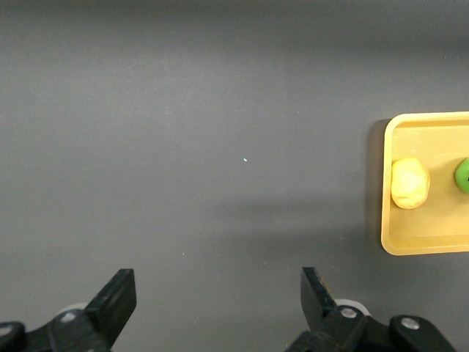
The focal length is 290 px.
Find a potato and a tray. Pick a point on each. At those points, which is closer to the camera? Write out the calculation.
Potato: pixel (409, 182), depth ≈ 49.2 cm
Tray: pixel (425, 238), depth ≈ 55.5 cm
Compare the depths: 49.2 < 55.5
Closer to the camera: potato
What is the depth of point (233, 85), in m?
0.51
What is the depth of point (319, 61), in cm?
50.8
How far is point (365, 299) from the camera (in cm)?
57.4
